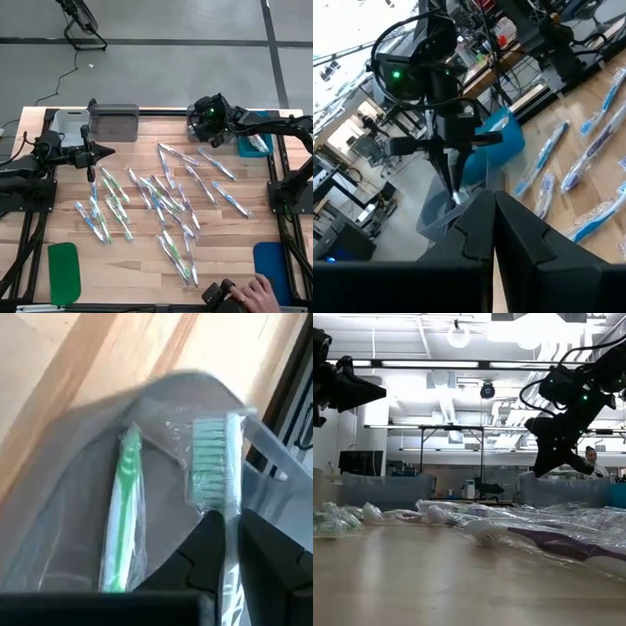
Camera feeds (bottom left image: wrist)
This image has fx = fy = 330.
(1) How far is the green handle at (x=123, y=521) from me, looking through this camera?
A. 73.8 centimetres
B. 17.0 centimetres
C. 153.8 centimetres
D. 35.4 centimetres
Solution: B
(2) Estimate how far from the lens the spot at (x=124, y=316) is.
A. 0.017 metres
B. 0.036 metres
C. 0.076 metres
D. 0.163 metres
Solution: D
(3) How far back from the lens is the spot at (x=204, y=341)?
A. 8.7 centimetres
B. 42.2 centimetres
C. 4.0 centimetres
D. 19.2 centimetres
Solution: D
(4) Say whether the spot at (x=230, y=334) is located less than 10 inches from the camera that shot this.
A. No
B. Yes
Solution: B
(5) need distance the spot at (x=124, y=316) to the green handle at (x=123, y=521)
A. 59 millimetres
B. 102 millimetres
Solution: B
